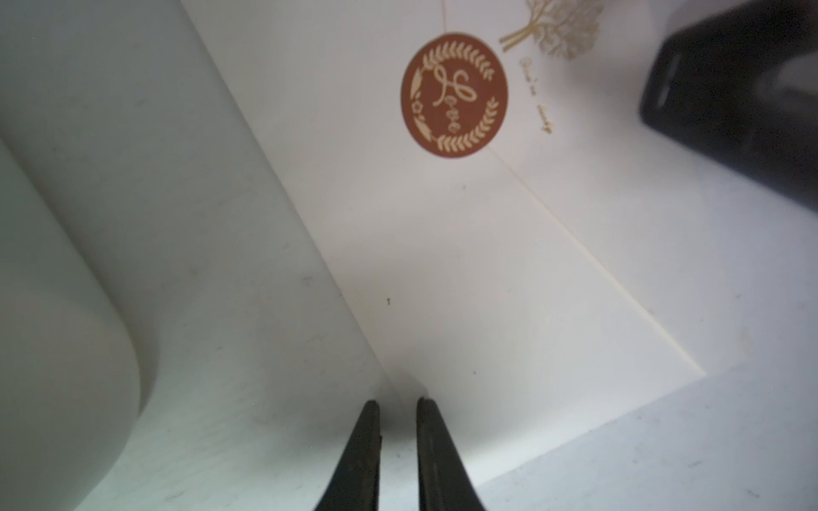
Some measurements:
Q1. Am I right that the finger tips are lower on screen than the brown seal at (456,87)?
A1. Yes.

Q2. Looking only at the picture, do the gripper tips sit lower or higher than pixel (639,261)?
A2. The gripper tips are lower in the picture.

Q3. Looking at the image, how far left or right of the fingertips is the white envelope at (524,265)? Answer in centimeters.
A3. 4 cm right, more or less.

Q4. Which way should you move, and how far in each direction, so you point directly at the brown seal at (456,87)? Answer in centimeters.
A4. 1 cm right and 9 cm up in the gripper's own frame.

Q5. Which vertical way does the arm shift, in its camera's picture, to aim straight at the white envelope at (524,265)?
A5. That's a move up.

